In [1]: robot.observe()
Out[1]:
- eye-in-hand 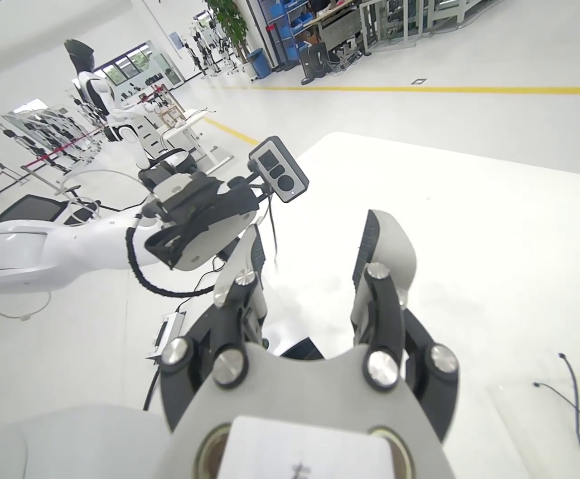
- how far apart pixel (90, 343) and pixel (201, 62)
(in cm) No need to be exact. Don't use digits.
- six hundred seventy-seven centimetres
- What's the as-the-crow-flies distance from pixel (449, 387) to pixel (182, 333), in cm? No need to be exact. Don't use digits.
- one hundred sixty-one centimetres
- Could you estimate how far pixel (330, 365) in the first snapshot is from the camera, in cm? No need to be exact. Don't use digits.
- six centimetres
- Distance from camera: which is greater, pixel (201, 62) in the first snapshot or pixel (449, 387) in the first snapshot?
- pixel (201, 62) in the first snapshot
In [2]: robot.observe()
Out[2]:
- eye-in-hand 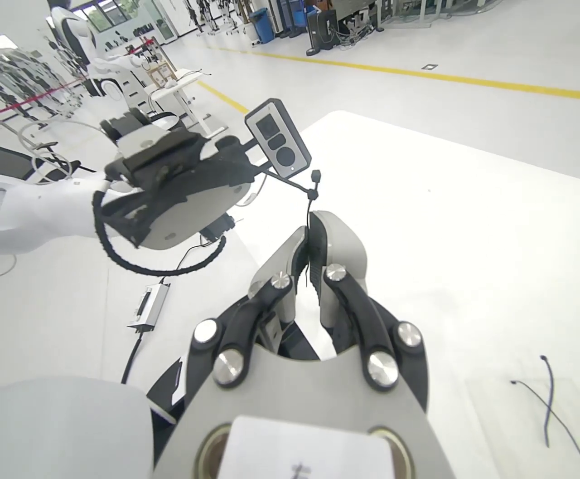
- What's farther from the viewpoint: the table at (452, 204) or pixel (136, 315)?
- pixel (136, 315)
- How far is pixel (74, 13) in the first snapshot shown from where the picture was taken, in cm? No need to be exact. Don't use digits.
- four hundred seventeen centimetres
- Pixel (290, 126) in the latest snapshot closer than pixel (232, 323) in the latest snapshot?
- no
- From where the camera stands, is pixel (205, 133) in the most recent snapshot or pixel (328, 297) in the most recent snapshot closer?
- pixel (328, 297) in the most recent snapshot
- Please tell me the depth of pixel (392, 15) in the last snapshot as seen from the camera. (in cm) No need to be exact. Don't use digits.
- three hundred twenty-six centimetres
